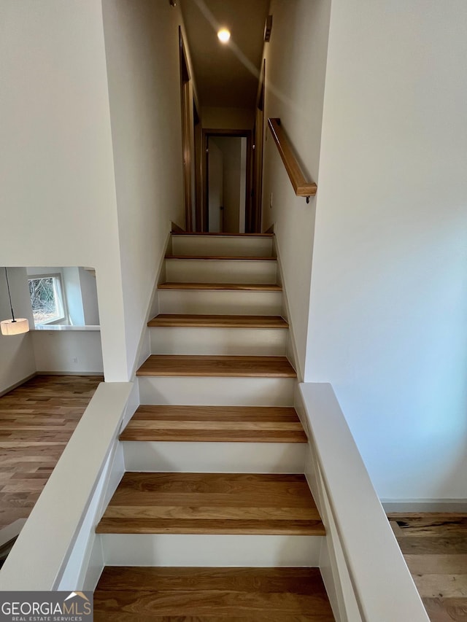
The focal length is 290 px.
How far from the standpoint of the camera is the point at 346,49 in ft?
3.87

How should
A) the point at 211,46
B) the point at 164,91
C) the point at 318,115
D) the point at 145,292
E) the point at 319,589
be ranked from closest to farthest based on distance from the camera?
1. the point at 319,589
2. the point at 318,115
3. the point at 145,292
4. the point at 164,91
5. the point at 211,46

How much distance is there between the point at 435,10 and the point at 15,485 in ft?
12.9

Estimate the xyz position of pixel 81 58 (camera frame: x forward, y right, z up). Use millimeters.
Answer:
(1194, -616, 1023)

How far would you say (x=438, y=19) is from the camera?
116cm

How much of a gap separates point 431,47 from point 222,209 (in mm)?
6071

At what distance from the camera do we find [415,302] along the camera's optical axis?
1.39 m

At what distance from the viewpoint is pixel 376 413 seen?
1.49m

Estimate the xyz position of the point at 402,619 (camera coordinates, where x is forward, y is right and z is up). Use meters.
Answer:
(0.76, 0.43, -0.79)

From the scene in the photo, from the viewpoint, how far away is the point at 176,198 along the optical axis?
9.71 ft

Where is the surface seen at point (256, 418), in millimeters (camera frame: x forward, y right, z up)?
(1487, 116, -541)

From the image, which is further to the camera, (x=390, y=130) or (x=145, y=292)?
(x=145, y=292)

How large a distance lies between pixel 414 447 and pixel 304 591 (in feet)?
2.88

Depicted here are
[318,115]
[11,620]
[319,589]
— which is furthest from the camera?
[318,115]

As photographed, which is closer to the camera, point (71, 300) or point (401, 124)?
point (401, 124)

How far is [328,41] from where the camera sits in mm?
1179

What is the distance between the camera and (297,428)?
1.41 m

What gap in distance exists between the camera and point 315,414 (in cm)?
130

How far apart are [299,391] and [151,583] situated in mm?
955

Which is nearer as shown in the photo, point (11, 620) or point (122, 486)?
point (11, 620)

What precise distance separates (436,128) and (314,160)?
0.51m

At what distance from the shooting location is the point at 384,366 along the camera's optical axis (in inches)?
57.0

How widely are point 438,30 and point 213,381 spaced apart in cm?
180
